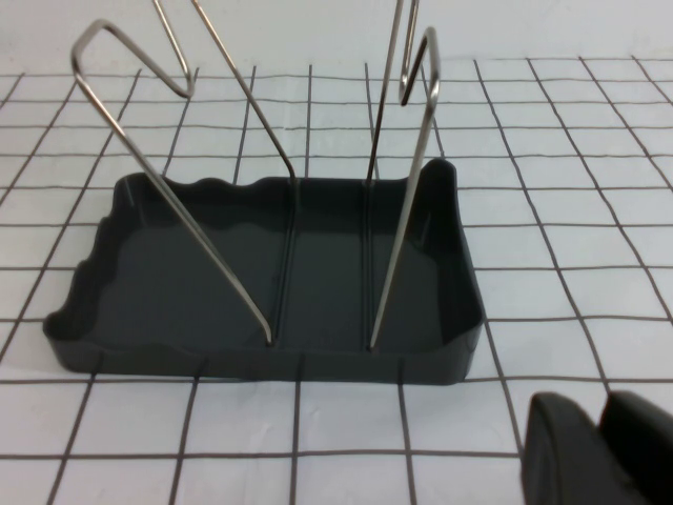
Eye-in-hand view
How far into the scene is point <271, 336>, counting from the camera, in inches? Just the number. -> 12.7
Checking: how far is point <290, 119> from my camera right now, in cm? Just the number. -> 48.7
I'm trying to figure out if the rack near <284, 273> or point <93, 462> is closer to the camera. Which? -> point <93, 462>
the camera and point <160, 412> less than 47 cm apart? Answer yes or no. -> yes
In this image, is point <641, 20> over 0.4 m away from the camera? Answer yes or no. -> yes
